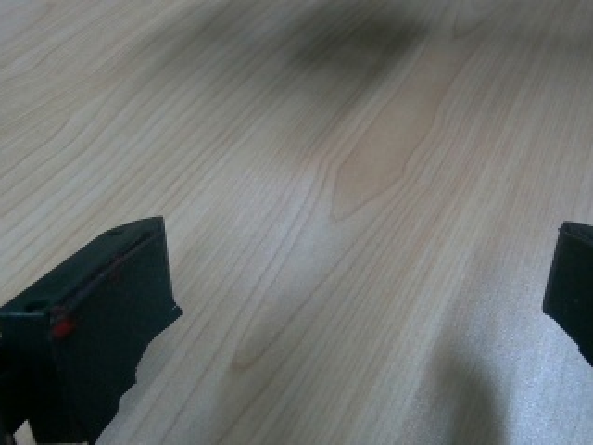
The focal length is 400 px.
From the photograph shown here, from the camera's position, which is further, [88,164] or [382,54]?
[382,54]

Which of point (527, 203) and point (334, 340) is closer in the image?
point (334, 340)

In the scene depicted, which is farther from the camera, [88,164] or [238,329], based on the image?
[88,164]

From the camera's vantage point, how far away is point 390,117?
0.547 ft

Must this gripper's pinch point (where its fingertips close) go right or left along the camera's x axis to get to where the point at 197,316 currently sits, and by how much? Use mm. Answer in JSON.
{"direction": "left", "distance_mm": 47}

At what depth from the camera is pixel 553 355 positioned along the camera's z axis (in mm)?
107

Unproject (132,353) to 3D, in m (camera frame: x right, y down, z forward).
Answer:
(-0.030, 0.024, 0.076)

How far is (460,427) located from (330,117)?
0.122m

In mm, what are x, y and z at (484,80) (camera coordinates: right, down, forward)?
(86, -65, 177)

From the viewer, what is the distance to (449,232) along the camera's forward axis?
0.132 meters

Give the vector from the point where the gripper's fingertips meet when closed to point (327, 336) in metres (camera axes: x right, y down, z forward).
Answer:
(-0.008, 0.027, 0.004)

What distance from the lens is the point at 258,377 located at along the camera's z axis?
111 mm

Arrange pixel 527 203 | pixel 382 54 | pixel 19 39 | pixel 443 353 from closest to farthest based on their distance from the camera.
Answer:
1. pixel 443 353
2. pixel 527 203
3. pixel 382 54
4. pixel 19 39

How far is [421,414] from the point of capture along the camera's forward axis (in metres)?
0.102

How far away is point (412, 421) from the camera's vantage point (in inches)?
3.98

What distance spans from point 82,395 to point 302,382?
2.36 inches

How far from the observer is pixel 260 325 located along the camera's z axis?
0.120 m

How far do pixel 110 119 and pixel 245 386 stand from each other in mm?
131

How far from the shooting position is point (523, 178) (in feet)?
0.470

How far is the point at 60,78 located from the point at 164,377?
16.1 cm

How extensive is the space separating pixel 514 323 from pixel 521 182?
56 mm

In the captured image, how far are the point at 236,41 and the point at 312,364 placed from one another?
16.7 cm

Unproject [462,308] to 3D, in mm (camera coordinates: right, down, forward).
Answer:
(50, 26, 117)

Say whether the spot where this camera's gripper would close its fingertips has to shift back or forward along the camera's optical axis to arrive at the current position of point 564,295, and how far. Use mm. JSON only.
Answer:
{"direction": "back", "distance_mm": 28}

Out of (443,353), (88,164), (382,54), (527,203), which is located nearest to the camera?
(443,353)

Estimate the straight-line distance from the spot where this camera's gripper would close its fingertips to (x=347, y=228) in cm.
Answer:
2.5

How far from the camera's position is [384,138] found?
16.0cm
